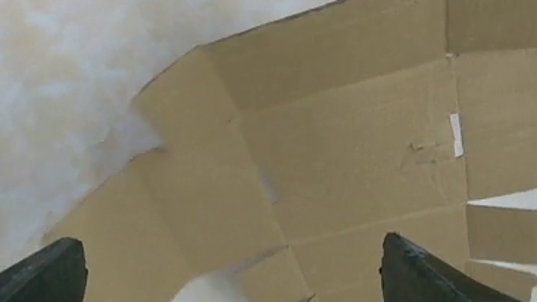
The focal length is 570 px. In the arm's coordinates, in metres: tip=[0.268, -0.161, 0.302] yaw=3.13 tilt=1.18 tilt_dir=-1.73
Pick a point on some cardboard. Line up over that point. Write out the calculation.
Cardboard: pixel (326, 129)
Where the gripper would land: (127, 297)
Gap right in the image ≈ 0.088 m
Gap up in the image ≈ 0.082 m
Image right, in the arm's axes = (cos(yaw), sin(yaw)) = (cos(3.13), sin(3.13)) = (-1.000, 0.012)
Image up, in the arm's axes = (-sin(yaw), cos(yaw)) = (-0.012, -1.000)
Move = gap right × image right + gap up × image up = 0.088 × (-1.000, 0.012) + 0.082 × (-0.012, -1.000) = (-0.089, -0.081) m
Target = tip + move = (0.268, -0.161) + (-0.089, -0.081) = (0.179, -0.242) m
Length of the move = √((-0.089)² + (-0.081)²) = 0.120 m
Lined up already (within 0.02 m)? 0.120 ≥ 0.02, so no
